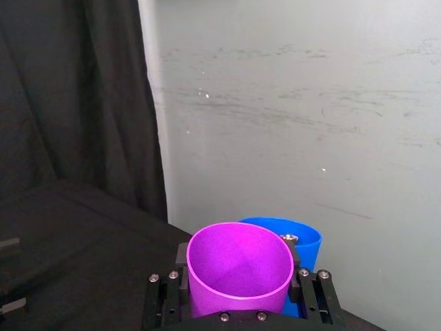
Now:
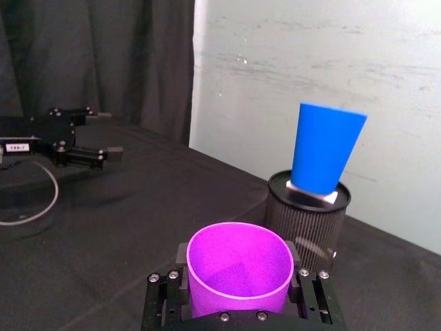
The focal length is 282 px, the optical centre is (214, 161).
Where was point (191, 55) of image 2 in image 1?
[149, 94]
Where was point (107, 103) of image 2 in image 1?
[63, 167]
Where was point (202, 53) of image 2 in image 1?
[161, 89]
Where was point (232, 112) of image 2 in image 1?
[204, 149]
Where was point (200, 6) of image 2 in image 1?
[150, 40]
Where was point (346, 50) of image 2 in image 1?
[313, 76]
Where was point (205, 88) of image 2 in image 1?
[171, 126]
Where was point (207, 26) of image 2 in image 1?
[161, 60]
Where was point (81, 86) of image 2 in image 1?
[27, 155]
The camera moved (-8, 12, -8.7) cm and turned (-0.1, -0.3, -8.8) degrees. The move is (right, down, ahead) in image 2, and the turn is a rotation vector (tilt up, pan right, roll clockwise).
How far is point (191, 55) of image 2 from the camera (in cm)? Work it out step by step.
Same point in image 1: (149, 94)
Lens distortion: small
Corrected for the turn = (149, 94) rotated by (0.1, 0.3, 8.8) degrees = (162, 85)
Parallax in y = 85 - 55 = 30 px
Pixels from centre = 85 - 161 = -76 px
Depth = (focal length · move down - pixels from centre · move ahead) / parallax = (282 · 12 - (-76) · (-8.7)) / 30 = (3384 - 661.2) / 30 = 2722.8 / 30 = 90.8 cm
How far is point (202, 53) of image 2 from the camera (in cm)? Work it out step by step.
Same point in image 1: (161, 89)
Lens distortion: small
Corrected for the turn = (161, 89) rotated by (0.1, 0.3, 8.8) degrees = (174, 81)
Parallax in x = 174 - 202 = -28 px
Pixels from centre = 174 - 214 = -40 px
Depth = (focal length · move right - pixels from centre · move ahead) / parallax = (282 · (-8) - (-40) · (-8.7)) / (-28) = (-2256 - 348) / (-28) = -2604 / (-28) = 93.0 cm
